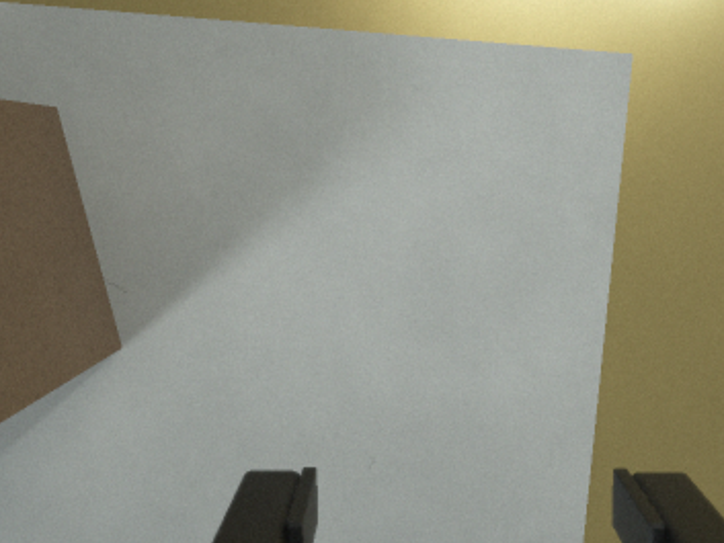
Prompt: Depth to the spot at pixel column 612, row 240, please. A rough figure will do.
Response: roughly 11 inches

Prompt: Report the point-to-point distance between the spot at pixel column 495, row 433 and the spot at pixel column 257, row 382. A rough figure will do.
Response: roughly 3 inches

Prompt: what's the real distance the spot at pixel column 612, row 240 to the spot at pixel column 384, row 328
A rough figure will do.
Response: roughly 3 inches

Prompt: what depth is the spot at pixel column 384, row 328 at
A rough figure will do.
Response: roughly 11 inches

Prompt: Determine the distance from the spot at pixel column 302, row 212 to the spot at pixel column 339, row 136. A rough figure will do.
Response: roughly 1 inch

Prompt: The spot at pixel column 495, row 433 closer than 20 inches to the lens?
Response: yes

Prompt: How far does the camera sit from the spot at pixel column 370, row 312? A rough figure will do.
Response: roughly 11 inches

